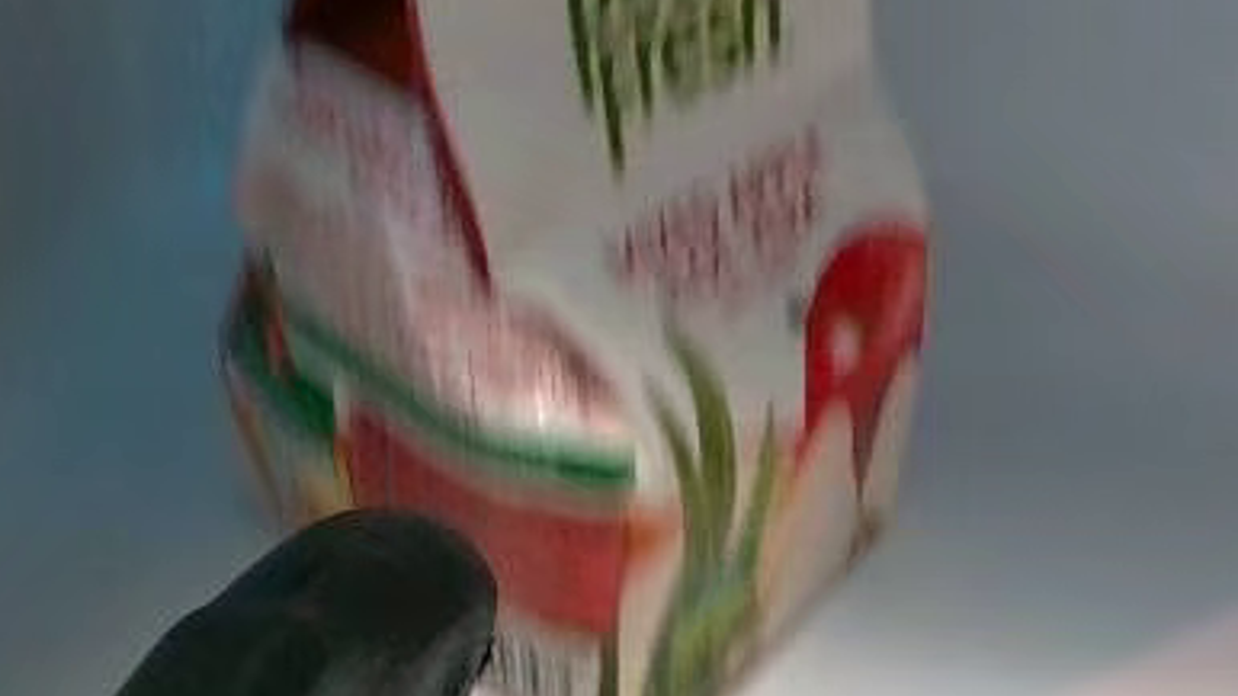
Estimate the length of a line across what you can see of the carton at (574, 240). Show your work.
Real span ≈ 8.1 cm
Opposite edges: (245, 240), (928, 240)
Apparent span = 928 - 245 = 683 px
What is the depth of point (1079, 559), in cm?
19.9
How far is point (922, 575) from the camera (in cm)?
18.9
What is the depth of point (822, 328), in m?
0.151
